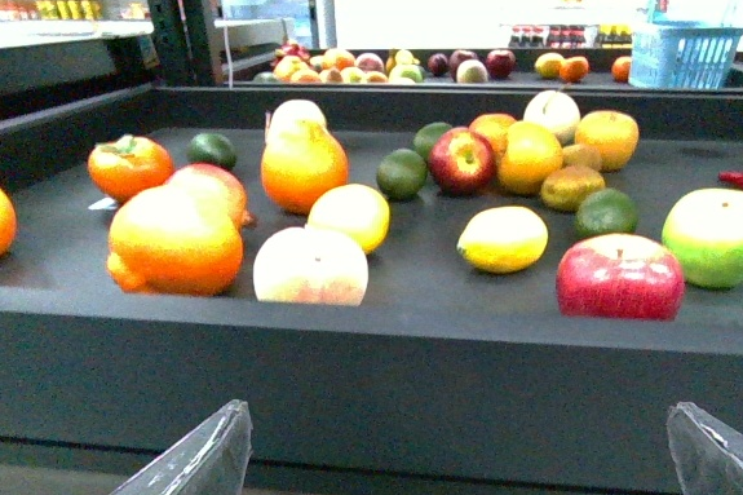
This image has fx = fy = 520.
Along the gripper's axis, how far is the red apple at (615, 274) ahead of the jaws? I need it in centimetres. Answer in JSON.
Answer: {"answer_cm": 22.6}
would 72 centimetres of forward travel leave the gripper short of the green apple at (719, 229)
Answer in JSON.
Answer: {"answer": false}
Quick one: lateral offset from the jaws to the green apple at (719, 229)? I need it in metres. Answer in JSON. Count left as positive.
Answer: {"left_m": -0.240}
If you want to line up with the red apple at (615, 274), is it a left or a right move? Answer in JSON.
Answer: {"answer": "right"}
